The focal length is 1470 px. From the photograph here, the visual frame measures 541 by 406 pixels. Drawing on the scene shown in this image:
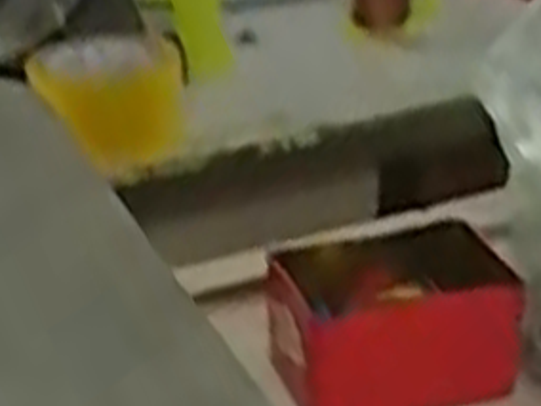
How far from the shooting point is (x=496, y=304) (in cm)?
72.1

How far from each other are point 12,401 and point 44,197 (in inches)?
6.49

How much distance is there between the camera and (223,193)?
1.078 m

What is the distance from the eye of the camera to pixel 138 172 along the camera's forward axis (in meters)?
1.037

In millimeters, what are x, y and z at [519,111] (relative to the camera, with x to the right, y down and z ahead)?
(129, -47, 780)

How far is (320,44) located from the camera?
4.071 ft

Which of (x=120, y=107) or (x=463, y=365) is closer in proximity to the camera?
(x=463, y=365)

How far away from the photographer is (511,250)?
0.832 metres

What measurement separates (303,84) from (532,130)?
50.0cm

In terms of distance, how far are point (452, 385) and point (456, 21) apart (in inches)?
23.71

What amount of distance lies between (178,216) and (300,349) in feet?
1.353

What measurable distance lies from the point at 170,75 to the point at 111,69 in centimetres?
7.6

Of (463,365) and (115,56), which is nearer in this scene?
(463,365)

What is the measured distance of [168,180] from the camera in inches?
40.87

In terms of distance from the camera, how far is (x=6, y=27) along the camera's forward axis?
117.9cm

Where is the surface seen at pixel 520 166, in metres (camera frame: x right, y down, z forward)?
(0.124, -0.018, 0.742)

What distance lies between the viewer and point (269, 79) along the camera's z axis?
1.246 metres

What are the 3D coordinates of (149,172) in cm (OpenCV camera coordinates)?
(-8.4, -2.1, 102.4)

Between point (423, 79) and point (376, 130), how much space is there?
240mm

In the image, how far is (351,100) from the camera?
127.9cm
